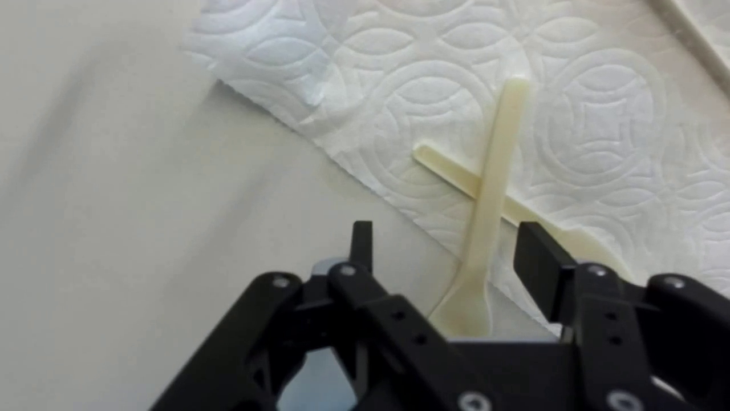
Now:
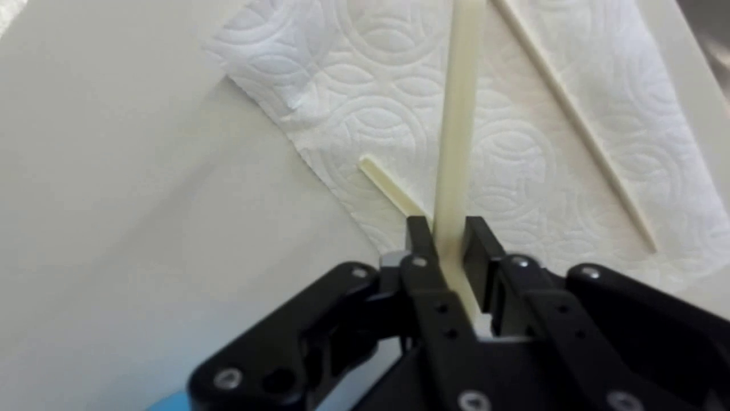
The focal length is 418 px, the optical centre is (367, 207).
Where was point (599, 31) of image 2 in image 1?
out of view
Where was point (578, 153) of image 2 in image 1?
[692, 71]
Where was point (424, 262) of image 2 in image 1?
on the gripper
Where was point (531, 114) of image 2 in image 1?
[628, 34]
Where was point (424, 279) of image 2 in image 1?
on the gripper
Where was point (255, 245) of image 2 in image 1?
hidden
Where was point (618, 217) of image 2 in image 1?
out of view
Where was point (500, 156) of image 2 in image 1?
[593, 100]
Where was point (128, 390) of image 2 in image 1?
out of view
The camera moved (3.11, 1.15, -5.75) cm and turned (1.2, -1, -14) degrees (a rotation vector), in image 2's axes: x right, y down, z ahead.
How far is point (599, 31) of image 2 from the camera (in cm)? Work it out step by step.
In image 1: out of view, so can't triangulate
Depth ~ 20.4 cm
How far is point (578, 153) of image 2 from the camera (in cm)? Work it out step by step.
In image 1: (692, 71)
Lens distortion: small
Corrected for the turn = (692, 71) rotated by (-1.2, 1, 14) degrees = (725, 163)
Parallax in x = 725 - 578 = 147 px
Pixels from centre = 725 - 367 = 358 px
Depth = (focal length * move right - pixels from centre * move ahead) / parallax = (418 * 3.11 - 358 * (-5.75)) / 147 = (1299.98 - (-2058.5)) / 147 = 3358.48 / 147 = 22.8 cm
